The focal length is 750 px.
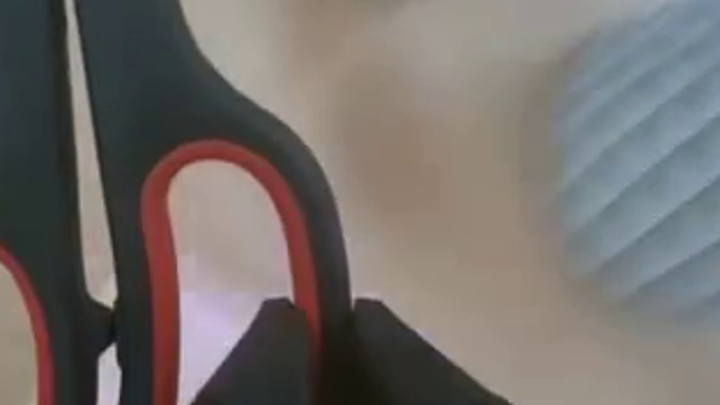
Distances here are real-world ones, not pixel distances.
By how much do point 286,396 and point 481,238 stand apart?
245mm

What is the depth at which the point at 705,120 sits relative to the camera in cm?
24.2

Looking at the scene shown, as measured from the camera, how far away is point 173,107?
123mm

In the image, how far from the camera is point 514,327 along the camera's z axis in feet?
1.028

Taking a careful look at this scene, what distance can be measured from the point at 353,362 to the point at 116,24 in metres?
0.073

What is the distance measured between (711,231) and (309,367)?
21.3cm

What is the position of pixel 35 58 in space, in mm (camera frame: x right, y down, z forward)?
(-53, -24, 117)

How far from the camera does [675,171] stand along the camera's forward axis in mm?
255

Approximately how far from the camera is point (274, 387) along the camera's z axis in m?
0.074

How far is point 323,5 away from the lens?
0.291m

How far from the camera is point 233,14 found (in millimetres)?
272

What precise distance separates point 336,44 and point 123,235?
0.184 m

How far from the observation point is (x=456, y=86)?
31.5 cm

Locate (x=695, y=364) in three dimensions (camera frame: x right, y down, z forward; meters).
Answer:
(0.146, 0.072, 0.358)

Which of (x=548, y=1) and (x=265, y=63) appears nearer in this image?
(x=265, y=63)

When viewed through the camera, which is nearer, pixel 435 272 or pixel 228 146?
pixel 228 146

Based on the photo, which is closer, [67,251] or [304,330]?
[304,330]
